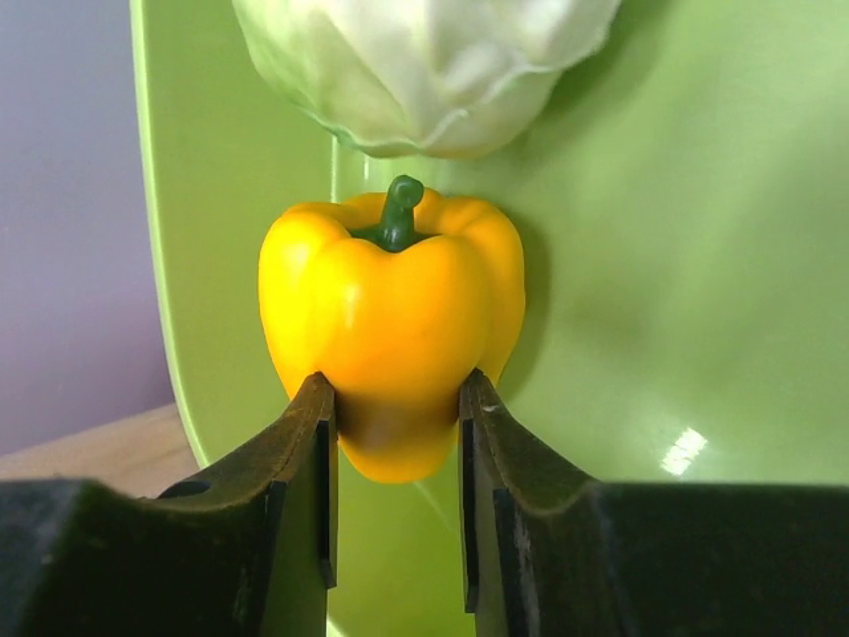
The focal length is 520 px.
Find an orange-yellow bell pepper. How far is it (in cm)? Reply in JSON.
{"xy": [393, 291], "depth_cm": 12.0}
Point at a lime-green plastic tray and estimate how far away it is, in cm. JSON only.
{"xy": [673, 193], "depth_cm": 13.6}
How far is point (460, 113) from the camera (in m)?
0.109
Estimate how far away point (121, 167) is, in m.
0.228
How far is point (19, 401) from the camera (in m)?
0.262
